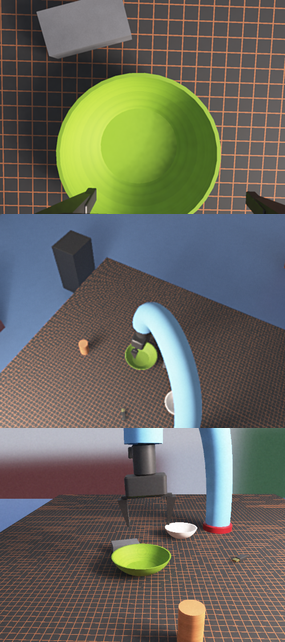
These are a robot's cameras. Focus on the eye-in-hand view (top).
[INFO] the block at 83,26 vertical alignment error from the gripper's centerline, hand camera: 108 millimeters up
[INFO] wrist image vertical delta from the tool axis to the bowl at 139,146: 4 millimeters up
[INFO] lateral correction for the block at 83,26: left
